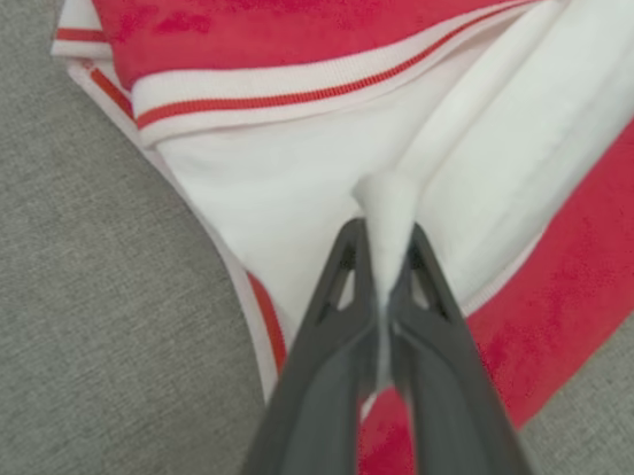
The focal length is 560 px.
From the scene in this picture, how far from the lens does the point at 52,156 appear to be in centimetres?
17.7

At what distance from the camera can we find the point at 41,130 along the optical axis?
0.590 feet

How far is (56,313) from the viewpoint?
0.164m

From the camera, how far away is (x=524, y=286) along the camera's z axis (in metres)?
0.164

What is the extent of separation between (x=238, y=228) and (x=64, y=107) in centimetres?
7.5

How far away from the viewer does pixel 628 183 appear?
0.573ft

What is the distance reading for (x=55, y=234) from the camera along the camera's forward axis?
0.558ft

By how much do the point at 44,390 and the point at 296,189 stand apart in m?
0.084

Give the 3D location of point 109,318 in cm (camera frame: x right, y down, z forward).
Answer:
(-5.6, 2.2, 16.3)

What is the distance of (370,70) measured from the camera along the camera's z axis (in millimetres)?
166

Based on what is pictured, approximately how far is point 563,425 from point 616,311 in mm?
38

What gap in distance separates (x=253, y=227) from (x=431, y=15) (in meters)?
0.091

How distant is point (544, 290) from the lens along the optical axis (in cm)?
16.4

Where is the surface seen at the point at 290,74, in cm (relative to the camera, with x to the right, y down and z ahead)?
(-0.8, -4.7, 16.3)

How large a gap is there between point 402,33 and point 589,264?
0.094m

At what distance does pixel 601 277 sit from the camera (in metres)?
0.167

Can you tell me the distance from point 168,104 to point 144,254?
1.70 inches

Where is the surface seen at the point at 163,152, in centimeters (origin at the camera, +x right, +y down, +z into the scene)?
(-4.0, -2.3, 15.6)
